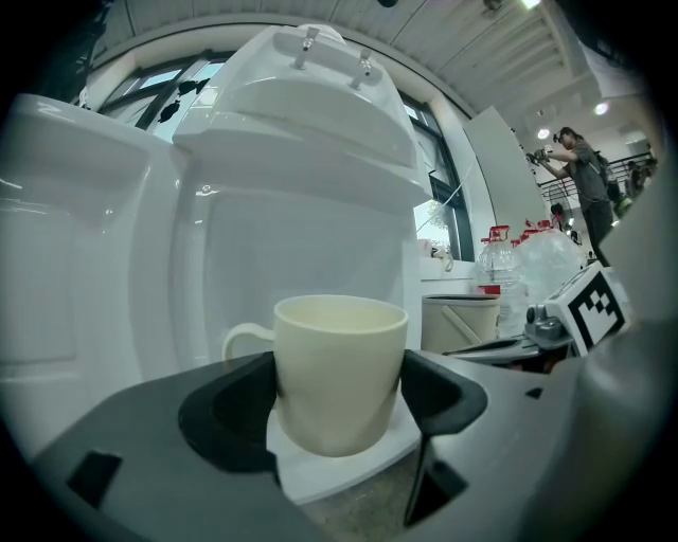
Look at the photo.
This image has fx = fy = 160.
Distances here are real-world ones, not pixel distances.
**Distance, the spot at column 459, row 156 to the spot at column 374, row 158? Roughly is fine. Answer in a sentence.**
The spot at column 459, row 156 and the spot at column 374, row 158 sit about 2.0 m from each other.

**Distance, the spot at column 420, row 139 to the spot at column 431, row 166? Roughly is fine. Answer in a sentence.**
The spot at column 420, row 139 and the spot at column 431, row 166 sit about 0.3 m from each other.

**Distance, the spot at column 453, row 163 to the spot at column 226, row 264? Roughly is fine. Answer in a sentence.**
The spot at column 453, row 163 and the spot at column 226, row 264 sit about 2.1 m from each other.

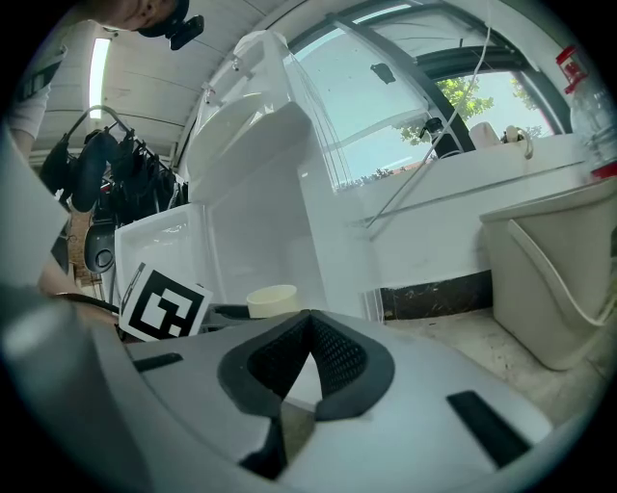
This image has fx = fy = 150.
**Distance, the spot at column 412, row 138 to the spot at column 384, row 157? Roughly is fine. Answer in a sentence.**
The spot at column 412, row 138 and the spot at column 384, row 157 sit about 0.2 m from each other.

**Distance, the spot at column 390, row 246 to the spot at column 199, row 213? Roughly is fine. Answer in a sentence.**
The spot at column 390, row 246 and the spot at column 199, row 213 sit about 0.5 m from each other.

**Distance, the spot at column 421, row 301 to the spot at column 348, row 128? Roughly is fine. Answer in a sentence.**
The spot at column 421, row 301 and the spot at column 348, row 128 sit about 0.9 m from each other.

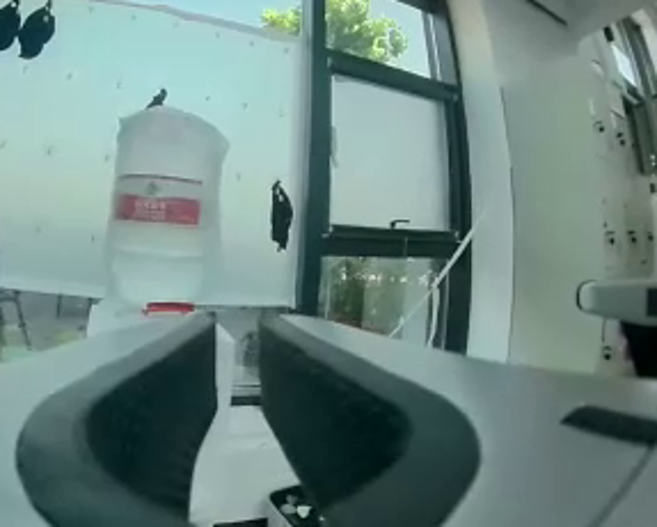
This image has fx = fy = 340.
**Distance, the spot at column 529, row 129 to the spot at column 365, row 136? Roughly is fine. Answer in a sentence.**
The spot at column 529, row 129 and the spot at column 365, row 136 sit about 0.8 m from each other.

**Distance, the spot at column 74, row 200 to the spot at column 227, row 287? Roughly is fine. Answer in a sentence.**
The spot at column 74, row 200 and the spot at column 227, row 287 sit about 0.7 m from each other.

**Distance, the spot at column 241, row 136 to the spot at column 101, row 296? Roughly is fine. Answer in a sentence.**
The spot at column 241, row 136 and the spot at column 101, row 296 sit about 0.9 m from each other.

